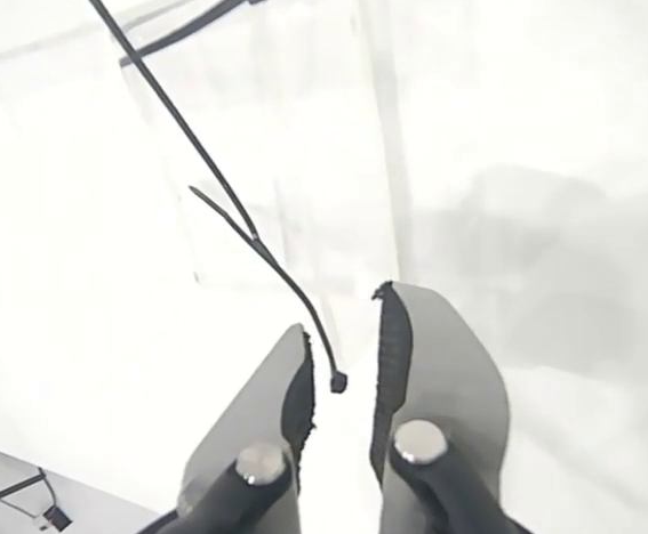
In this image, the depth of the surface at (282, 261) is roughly 18.9 cm.
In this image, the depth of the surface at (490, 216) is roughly 13.9 cm.
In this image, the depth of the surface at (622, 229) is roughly 12.1 cm.
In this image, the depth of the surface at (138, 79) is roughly 19.2 cm.
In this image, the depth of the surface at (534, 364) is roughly 14.8 cm.
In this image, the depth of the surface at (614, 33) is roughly 10.9 cm.
